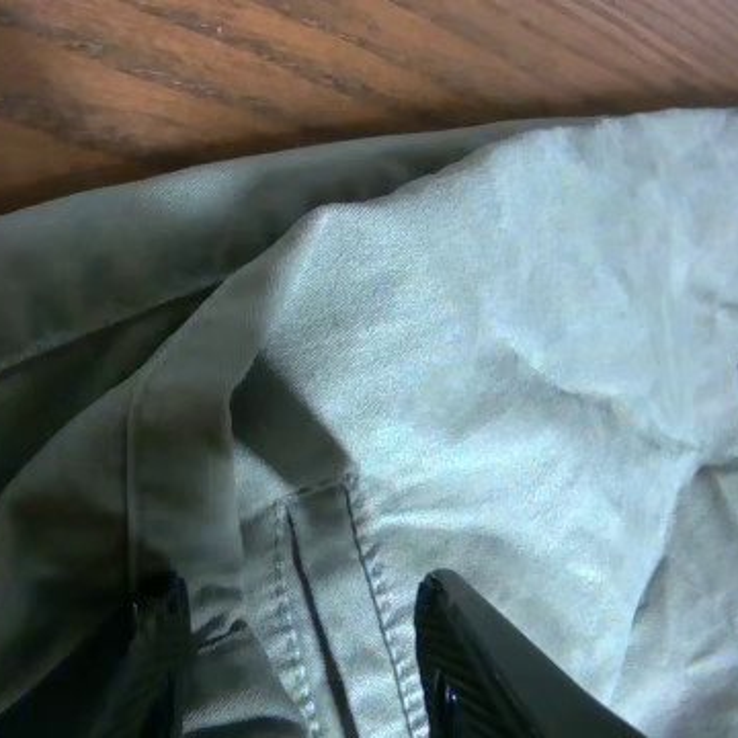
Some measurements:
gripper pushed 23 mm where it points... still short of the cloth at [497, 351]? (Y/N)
Y
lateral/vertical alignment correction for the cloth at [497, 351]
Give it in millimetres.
Lining the jaws up with the cloth at [497, 351] requires a translation of 40 mm right and 15 mm up.
